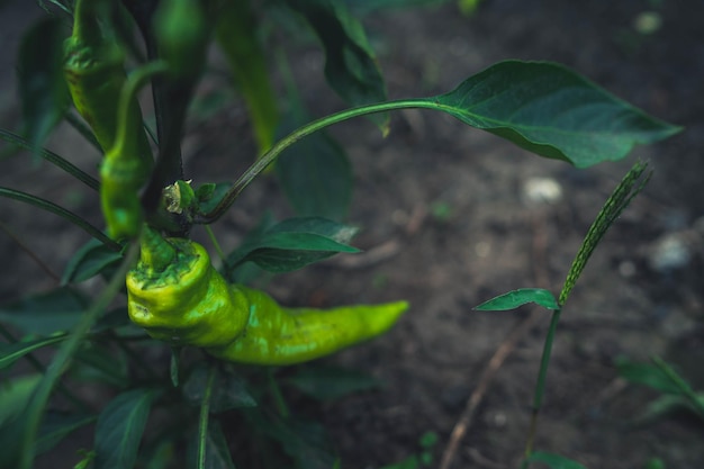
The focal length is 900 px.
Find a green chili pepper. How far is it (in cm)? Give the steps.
Pixel: (237, 312)
Opposite edges: (127, 285), (379, 334)
Span in pixels = √((379 - 127)² + (334 - 285)²) = 257 px
Real span ≈ 9.3 cm
Depth = focal length · real span / span in pixels = 900 · 9.3 / 257 = 32.6 cm
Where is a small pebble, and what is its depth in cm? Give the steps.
Pixel: (669, 253)
Opposite edges: (650, 265), (686, 242)
Span in pixels = √((686 - 650)² + (265 - 242)²) = 43 px
Real span ≈ 2.3 cm
Depth = focal length · real span / span in pixels = 900 · 2.3 / 43 = 48.1 cm
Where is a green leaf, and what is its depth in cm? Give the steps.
Pixel: (551, 113)
Opposite edges: (425, 99), (679, 131)
Span in pixels = √((679 - 425)² + (131 - 99)²) = 256 px
Real span ≈ 9.9 cm
Depth = focal length · real span / span in pixels = 900 · 9.9 / 256 = 34.8 cm
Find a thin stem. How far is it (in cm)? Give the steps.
Pixel: (300, 135)
Opposite edges: (197, 221), (426, 99)
Span in pixels = √((426 - 197)² + (221 - 99)²) = 259 px
Real span ≈ 9.4 cm
Depth = focal length · real span / span in pixels = 900 · 9.4 / 259 = 32.7 cm
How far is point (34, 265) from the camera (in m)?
0.53
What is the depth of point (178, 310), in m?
0.30
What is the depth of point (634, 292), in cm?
47.3
